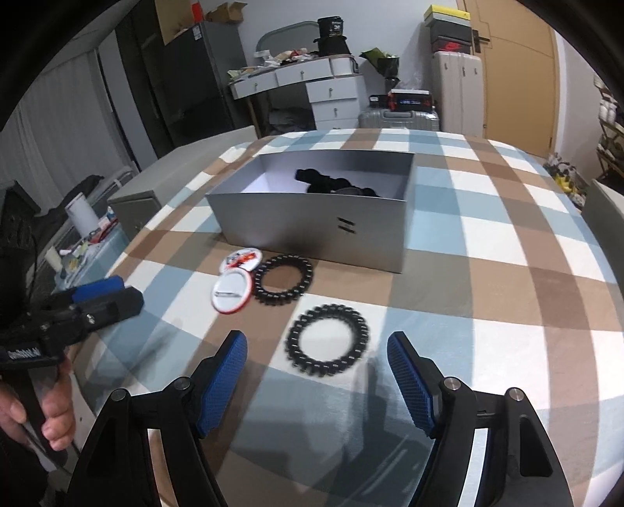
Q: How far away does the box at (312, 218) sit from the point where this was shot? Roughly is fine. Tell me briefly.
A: Its depth is about 7 in.
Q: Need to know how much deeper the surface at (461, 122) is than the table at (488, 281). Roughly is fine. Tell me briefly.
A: Roughly 36 in farther from the camera.
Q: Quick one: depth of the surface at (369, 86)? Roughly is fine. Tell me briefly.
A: Maybe 57 in.
